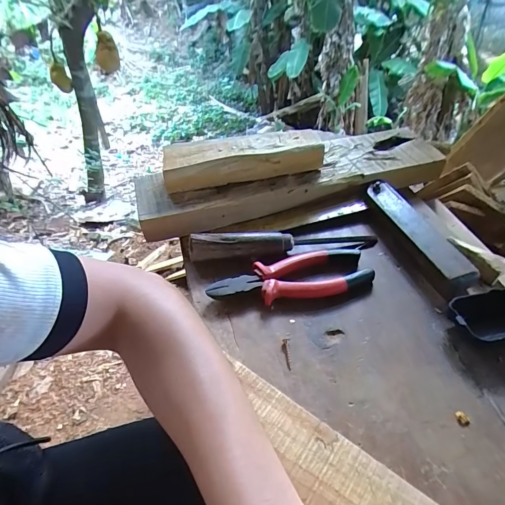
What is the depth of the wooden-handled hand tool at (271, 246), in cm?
43.5
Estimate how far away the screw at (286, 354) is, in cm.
34.7
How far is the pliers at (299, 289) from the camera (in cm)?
40.7
